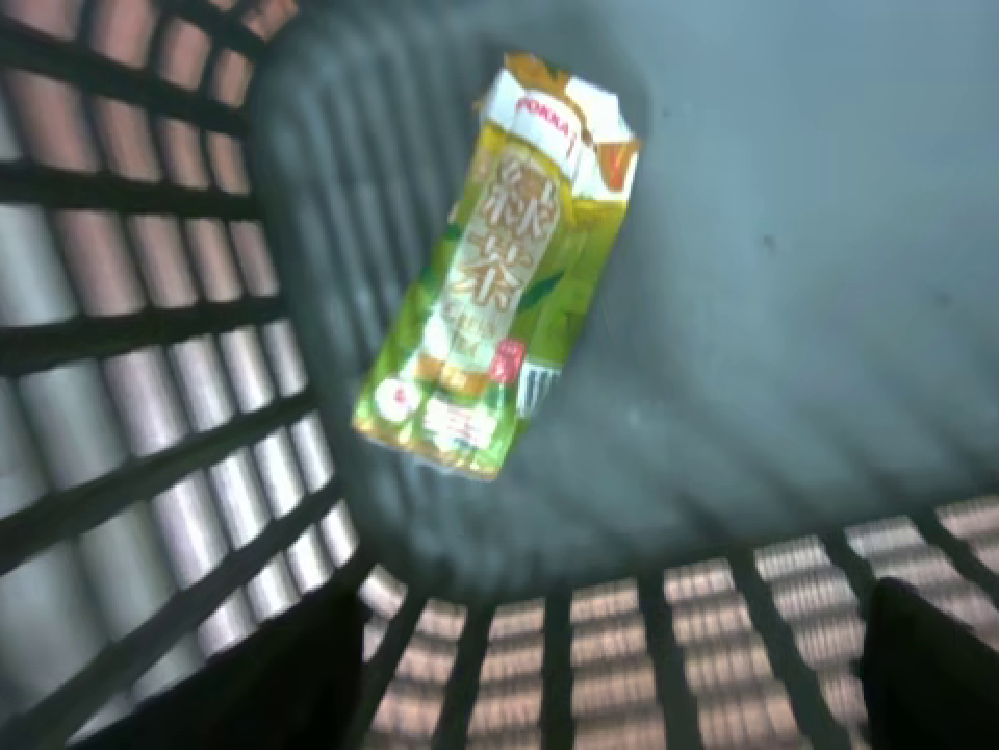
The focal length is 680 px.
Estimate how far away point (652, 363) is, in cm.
26.6
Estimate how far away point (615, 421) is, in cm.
26.9
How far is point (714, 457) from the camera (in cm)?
27.1
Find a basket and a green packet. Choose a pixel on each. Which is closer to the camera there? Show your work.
Basket: at (150, 511), depth ≈ 16.2 cm
Green packet: at (475, 353), depth ≈ 22.1 cm
Compare the depths: 16.2 < 22.1
Closer: basket
